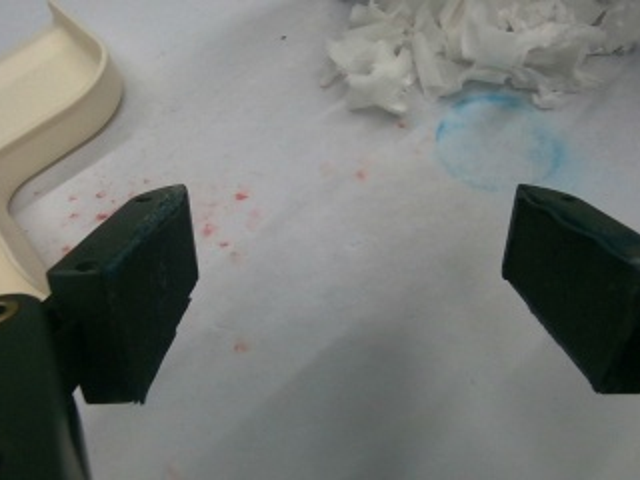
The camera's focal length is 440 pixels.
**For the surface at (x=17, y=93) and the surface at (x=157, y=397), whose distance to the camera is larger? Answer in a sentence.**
Comparing how far the surface at (x=17, y=93) and the surface at (x=157, y=397) are from the camera, the farther is the surface at (x=17, y=93).

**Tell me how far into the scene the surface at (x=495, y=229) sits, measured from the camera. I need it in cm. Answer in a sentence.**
In camera coordinates, the surface at (x=495, y=229) has a depth of 14.3cm.

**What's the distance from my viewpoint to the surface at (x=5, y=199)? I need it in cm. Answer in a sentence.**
The estimated depth of the surface at (x=5, y=199) from the camera is 17.5cm.

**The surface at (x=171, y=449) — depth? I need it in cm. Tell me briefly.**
The depth of the surface at (x=171, y=449) is 12.1cm.

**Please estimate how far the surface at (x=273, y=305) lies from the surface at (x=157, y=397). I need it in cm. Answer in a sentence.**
The real-world distance between the surface at (x=273, y=305) and the surface at (x=157, y=397) is approximately 4.3cm.

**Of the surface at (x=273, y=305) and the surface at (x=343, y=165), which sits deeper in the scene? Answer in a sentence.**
Between the surface at (x=273, y=305) and the surface at (x=343, y=165), the one lying at greater depth is the surface at (x=343, y=165).

